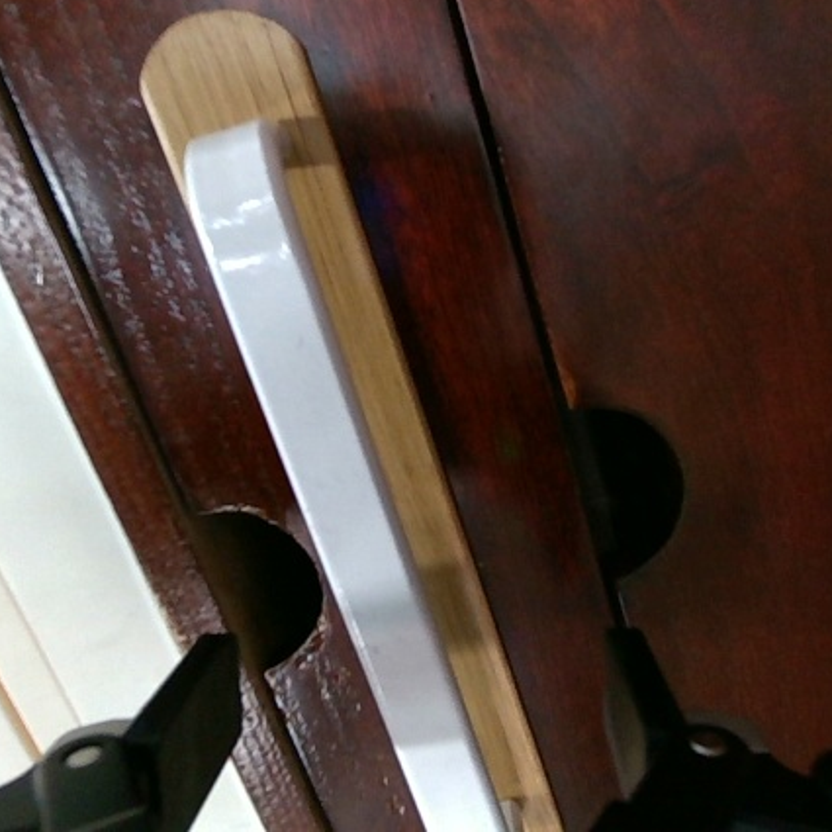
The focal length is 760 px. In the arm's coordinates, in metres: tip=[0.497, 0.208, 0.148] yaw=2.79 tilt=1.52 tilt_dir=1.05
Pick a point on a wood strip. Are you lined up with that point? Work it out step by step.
Wood strip: pixel (239, 79)
Going straight down, the gripper lands at: (686, 535)
Error right in the image ≈ -0.109 m
Error up in the image ≈ 0.029 m
Image right, in the arm's axes = (cos(yaw), sin(yaw)) = (cos(2.79), sin(2.79)) = (-0.939, 0.344)
Image up, in the arm's axes = (-sin(yaw), cos(yaw)) = (-0.344, -0.939)
Move = error right * image right + error up * image up = -0.109 * (-0.939, 0.344) + 0.029 * (-0.344, -0.939) = (0.092, -0.065) m
Goal = tip + move = (0.497, 0.208) + (0.092, -0.065) = (0.589, 0.143) m
Distance to move = sqrt(0.092^2 + (-0.065)^2) = 0.113 m
Lined up (within 0.02 m)? 0.113 >= 0.02, so no
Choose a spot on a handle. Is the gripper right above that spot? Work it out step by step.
Handle: pixel (327, 480)
Going straight down, the gripper lands at: (686, 535)
Error right in the image ≈ -0.037 m
Error up in the image ≈ 0.039 m
Image right, in the arm's axes = (cos(yaw), sin(yaw)) = (cos(2.79), sin(2.79)) = (-0.939, 0.344)
Image up, in the arm's axes = (-sin(yaw), cos(yaw)) = (-0.344, -0.939)
Move = error right * image right + error up * image up = -0.037 * (-0.939, 0.344) + 0.039 * (-0.344, -0.939) = (0.021, -0.049) m
Goal = tip + move = (0.497, 0.208) + (0.021, -0.049) = (0.518, 0.159) m
Distance to move = sqrt(0.021^2 + (-0.049)^2) = 0.053 m
Lined up (within 0.02 m)? 0.053 >= 0.02, so no
